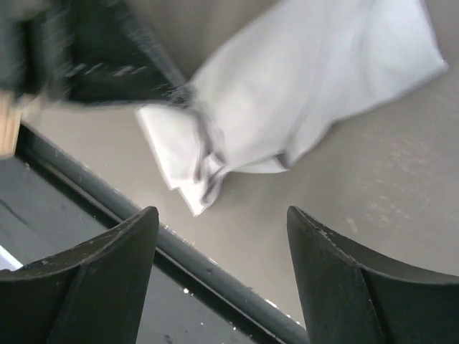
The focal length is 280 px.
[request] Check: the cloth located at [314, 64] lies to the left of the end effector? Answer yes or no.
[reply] No
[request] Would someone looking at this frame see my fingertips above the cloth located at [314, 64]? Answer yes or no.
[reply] No
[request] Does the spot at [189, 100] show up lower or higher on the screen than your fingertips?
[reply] Higher
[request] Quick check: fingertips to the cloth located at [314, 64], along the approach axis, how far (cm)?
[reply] 8 centimetres
